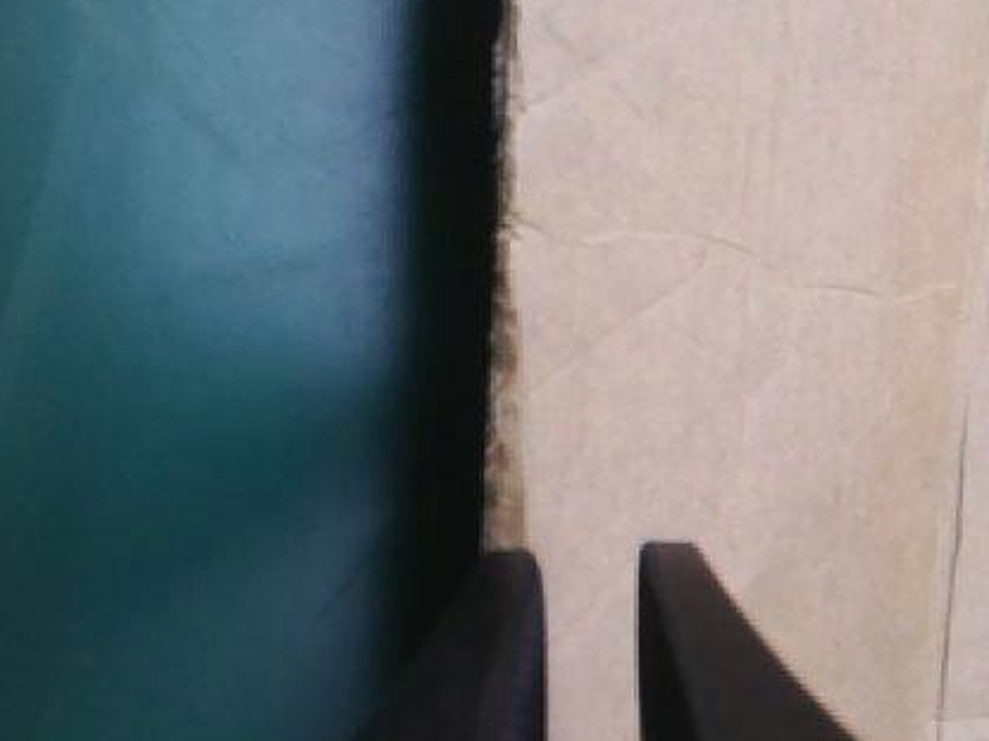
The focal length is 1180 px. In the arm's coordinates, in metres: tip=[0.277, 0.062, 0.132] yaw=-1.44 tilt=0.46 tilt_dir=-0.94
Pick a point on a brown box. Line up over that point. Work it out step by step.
Brown box: at (778, 170)
Where the gripper would land: (423, 482)
Error right in the picture ≈ 0.057 m
Error up in the picture ≈ 0.045 m
Picture right, in the arm's axes = (cos(yaw), sin(yaw)) = (cos(-1.44), sin(-1.44)) = (0.130, -0.991)
Picture up, in the arm's axes = (-sin(yaw), cos(yaw)) = (0.991, 0.130)
Move = error right · picture right + error up · picture up = 0.057 · (0.130, -0.991) + 0.045 · (0.991, 0.130) = (0.052, -0.051) m
Target = tip + move = (0.277, 0.062) + (0.052, -0.051) = (0.329, 0.011) m
Length of the move = √(0.052² + (-0.051)²) = 0.073 m
Lined up before the move (within 0.02 m)? 0.073 ≥ 0.02, so no
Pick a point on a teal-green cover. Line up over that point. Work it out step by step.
Teal-green cover: at (115, 287)
Where the gripper would land: (423, 482)
Error right in the picture ≈ -0.040 m
Error up in the picture ≈ 0.033 m
Picture right, in the arm's axes = (cos(yaw), sin(yaw)) = (cos(-1.44), sin(-1.44)) = (0.130, -0.991)
Picture up, in the arm's axes = (-sin(yaw), cos(yaw)) = (0.991, 0.130)
Move = error right · picture right + error up · picture up = -0.040 · (0.130, -0.991) + 0.033 · (0.991, 0.130) = (0.028, 0.044) m
Target = tip + move = (0.277, 0.062) + (0.028, 0.044) = (0.305, 0.106) m
Length of the move = √(0.028² + 0.044²) = 0.052 m
Lined up before the move (within 0.02 m)? 0.052 ≥ 0.02, so no
